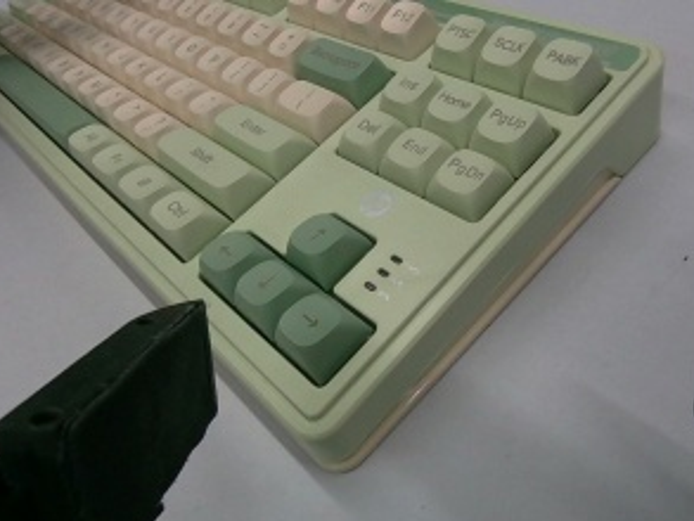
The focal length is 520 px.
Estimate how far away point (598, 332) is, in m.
0.137
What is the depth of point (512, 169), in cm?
13.9
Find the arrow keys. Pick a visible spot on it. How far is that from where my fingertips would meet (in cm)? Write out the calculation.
Where the fingertips would meet: pixel (447, 314), depth: about 11.2 cm
Arrow keys: pixel (283, 282), depth: about 13.0 cm
Forward = object depth - fingertip depth = 13.0 - 11.2 = 1.8 cm
Right of the fingertips: about -4.0 cm
Down from the fingertips: about -0.7 cm
Distance = sqrt(forward^2 + right^2 + down^2) = sqrt(1.8^2 + (-4.0)^2 + (-0.7)^2) = 4.4 cm
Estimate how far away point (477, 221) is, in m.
0.134
